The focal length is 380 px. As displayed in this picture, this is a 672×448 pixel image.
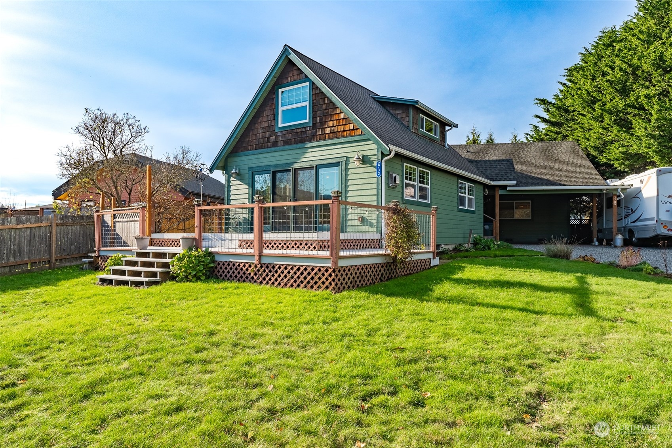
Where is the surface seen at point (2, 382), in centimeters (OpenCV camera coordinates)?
(-305, 144, 344)

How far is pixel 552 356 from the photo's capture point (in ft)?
13.1

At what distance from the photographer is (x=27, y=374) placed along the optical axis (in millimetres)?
3598

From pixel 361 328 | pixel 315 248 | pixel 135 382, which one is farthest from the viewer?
pixel 315 248

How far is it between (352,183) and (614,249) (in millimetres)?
11902

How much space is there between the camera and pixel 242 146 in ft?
40.7

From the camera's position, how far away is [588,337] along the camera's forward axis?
4.59 metres

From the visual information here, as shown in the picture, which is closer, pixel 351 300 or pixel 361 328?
pixel 361 328

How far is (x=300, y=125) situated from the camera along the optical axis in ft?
36.9

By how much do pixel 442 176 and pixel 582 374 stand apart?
10.4 metres

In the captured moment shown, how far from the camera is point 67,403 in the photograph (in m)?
3.11

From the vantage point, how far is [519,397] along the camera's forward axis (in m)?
3.18

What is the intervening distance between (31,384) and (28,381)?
0.11 meters

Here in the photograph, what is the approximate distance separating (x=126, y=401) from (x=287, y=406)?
136 centimetres

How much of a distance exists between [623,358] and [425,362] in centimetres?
213

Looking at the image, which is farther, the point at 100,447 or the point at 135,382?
the point at 135,382

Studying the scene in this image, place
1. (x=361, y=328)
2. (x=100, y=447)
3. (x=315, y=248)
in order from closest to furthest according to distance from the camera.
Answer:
(x=100, y=447) < (x=361, y=328) < (x=315, y=248)

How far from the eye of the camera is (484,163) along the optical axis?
19375mm

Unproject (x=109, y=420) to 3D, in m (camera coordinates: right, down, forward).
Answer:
(-1.73, 1.50, 2.86)

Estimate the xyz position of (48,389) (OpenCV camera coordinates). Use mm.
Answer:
(-2556, 1472, 3348)

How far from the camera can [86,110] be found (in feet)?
50.9

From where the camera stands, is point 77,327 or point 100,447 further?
point 77,327

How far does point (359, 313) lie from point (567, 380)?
107 inches
